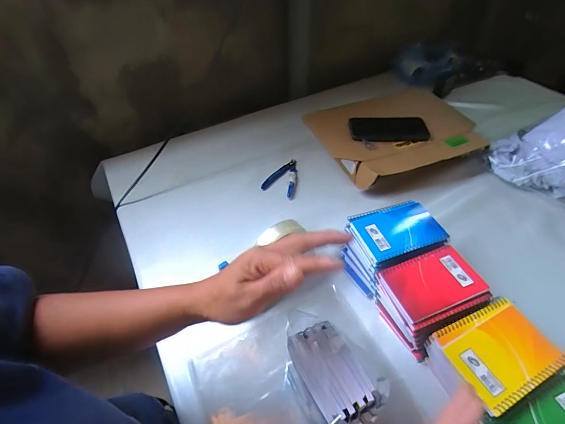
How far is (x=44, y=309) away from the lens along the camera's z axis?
30.3 cm

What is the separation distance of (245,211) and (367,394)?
446 millimetres

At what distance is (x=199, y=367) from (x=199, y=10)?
28.63 inches

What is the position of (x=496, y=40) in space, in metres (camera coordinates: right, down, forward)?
(0.871, -0.700, 1.271)

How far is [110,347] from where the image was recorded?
30.8 centimetres

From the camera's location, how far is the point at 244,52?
0.871 m

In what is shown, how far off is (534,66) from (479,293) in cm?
151.3

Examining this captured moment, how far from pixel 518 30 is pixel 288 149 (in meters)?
1.216

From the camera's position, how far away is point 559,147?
1.976 ft

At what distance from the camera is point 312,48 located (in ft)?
3.166

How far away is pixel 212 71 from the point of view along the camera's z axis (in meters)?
0.901

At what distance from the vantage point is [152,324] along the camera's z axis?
0.297 meters

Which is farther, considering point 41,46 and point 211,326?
point 41,46

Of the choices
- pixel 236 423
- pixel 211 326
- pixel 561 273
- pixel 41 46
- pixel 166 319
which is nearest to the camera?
pixel 166 319

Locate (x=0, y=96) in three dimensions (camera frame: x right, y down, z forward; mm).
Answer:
(-593, -242, 655)

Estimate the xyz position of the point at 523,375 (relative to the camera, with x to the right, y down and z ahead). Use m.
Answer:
(0.284, 0.193, 0.367)

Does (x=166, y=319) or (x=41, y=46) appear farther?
(x=41, y=46)

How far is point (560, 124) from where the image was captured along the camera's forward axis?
615 millimetres

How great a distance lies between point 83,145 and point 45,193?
0.176m

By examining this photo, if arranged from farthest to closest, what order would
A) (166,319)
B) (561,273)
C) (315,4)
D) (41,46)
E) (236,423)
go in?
1. (315,4)
2. (41,46)
3. (561,273)
4. (236,423)
5. (166,319)

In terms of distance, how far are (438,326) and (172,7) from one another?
792 mm

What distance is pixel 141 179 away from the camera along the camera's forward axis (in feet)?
2.191

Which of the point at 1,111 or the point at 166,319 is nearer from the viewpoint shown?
the point at 166,319
